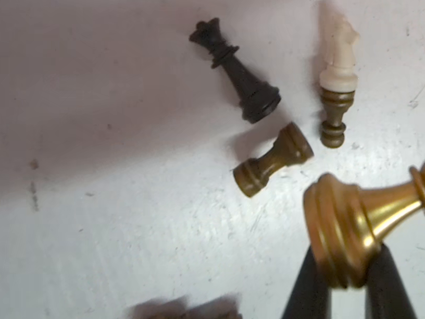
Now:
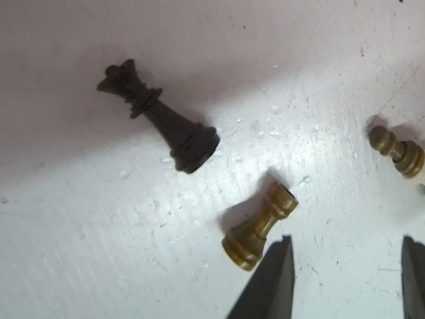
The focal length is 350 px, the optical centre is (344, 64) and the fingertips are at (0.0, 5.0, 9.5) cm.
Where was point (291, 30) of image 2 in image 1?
[348, 5]
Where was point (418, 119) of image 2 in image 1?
out of view
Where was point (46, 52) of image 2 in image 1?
[156, 2]
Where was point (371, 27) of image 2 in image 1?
[416, 10]
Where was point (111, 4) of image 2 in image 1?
out of view
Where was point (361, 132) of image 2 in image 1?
[405, 106]
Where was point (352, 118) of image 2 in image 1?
[397, 91]
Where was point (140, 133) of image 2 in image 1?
[217, 80]
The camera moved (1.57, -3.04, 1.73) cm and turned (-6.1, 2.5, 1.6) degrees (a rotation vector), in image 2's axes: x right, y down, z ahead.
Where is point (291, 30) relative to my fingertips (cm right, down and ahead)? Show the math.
Match in image 1: (348, 5)
Lens distortion: small
With the camera's turn undone = (348, 5) rotated by (6.1, -2.5, -1.6) degrees = (330, -34)
Shift in y = -34 - 30 = -64 px
Pixels from centre = -34 - 64 = -98 px
Depth = (focal length * move down - pixels from centre * move ahead) / shift = (350 * (-3.04) - (-98) * 1.73) / (-64) = (-1064 - (-169.54)) / (-64) = -894.46 / (-64) = 14.0 cm
Right of the camera = (x - centre x) * depth / focal length = (291 - 344) * 14.0 / 350 = -2.1 cm
Down from the camera = (y - centre y) * depth / focal length = (30 - 64) * 14.0 / 350 = -1.4 cm
Offset = (right, down, depth) - fingertips = (-2.1, -1.4, 14.0) - (0.0, 5.0, 9.5) = (-2.1, -6.4, 4.5) cm
Would closing now pinch that exact spot? no
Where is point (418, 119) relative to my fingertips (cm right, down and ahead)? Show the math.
Match in image 1: out of view, so can't triangulate
Depth by eye ≈ 18.3 cm
Right of the camera ≈ 3.9 cm
Down from the camera ≈ 2.7 cm
Offset = (right, down, depth) - fingertips = (3.9, 2.7, 18.3) - (0.0, 5.0, 9.5) = (3.9, -2.3, 8.8) cm
Would closing now pinch that exact spot? no
